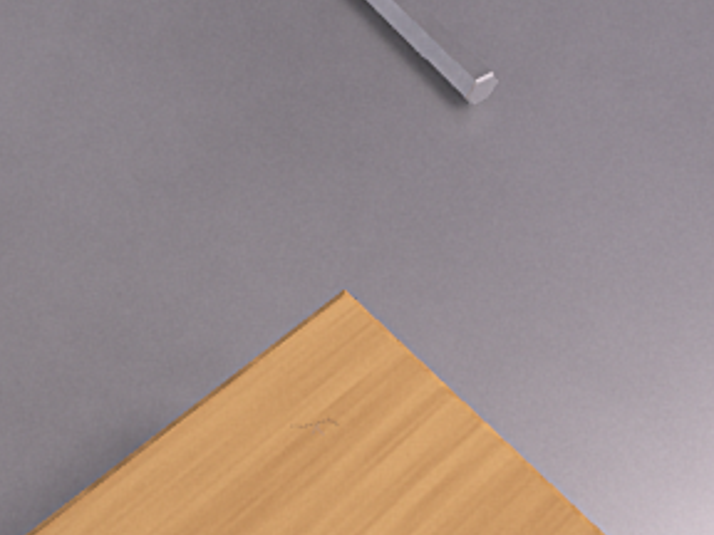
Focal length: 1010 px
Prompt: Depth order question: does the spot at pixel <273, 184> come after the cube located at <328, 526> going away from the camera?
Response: yes

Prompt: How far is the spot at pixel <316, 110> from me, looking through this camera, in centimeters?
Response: 21.2 cm

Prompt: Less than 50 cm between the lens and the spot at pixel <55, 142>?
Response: yes

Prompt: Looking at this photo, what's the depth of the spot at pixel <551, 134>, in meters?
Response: 0.210 m

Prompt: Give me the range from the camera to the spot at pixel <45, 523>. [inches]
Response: 4.5 in

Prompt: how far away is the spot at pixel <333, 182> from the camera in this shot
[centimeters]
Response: 20.2 cm

